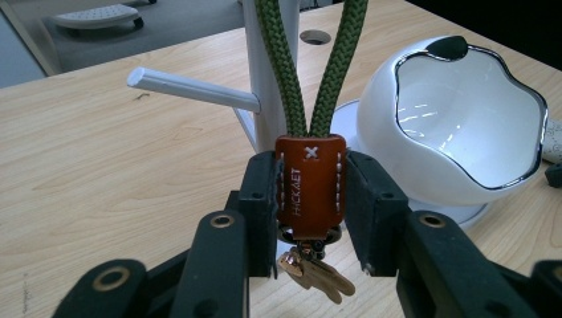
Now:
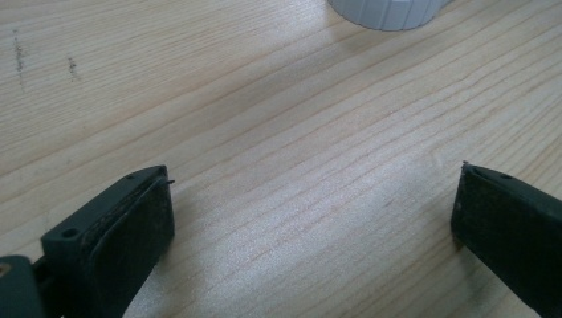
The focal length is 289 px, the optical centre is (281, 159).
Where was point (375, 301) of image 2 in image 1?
out of view
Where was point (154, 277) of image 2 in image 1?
out of view
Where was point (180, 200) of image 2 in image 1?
out of view
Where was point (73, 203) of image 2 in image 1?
out of view
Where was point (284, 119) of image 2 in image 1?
out of view
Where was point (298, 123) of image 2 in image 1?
out of view
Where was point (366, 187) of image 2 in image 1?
out of view
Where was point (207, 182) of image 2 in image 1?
out of view
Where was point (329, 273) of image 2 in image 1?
out of view
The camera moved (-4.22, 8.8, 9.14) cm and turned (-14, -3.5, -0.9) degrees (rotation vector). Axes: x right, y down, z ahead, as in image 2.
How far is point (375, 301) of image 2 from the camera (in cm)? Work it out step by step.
In image 1: out of view, so can't triangulate
Depth by eye ~ 8.5 cm
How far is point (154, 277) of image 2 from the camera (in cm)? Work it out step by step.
In image 1: out of view, so can't triangulate
Depth by eye ~ 8.8 cm
